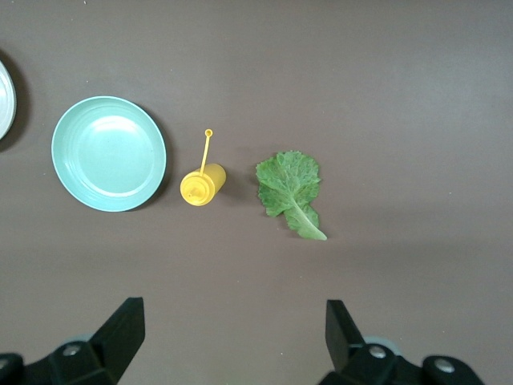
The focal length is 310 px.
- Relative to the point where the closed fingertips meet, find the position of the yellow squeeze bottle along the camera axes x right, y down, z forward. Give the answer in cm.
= [-6.4, -7.3, 24.7]
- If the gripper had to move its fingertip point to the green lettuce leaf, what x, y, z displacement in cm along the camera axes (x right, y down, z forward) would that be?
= [6.1, -9.0, 37.9]
